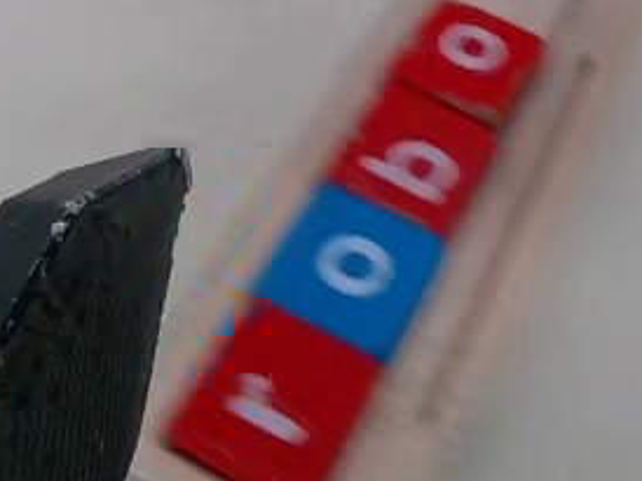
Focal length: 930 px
Judging from the image, how far is the blue block at pixel [357, 263] from the red block at pixel [268, 416]? I need it in centimeters.
Just about 3.6 centimetres.

how wide would u say the blue block at pixel [357, 263] is
I need it in centimeters.
I'd put it at 3.1 centimetres.

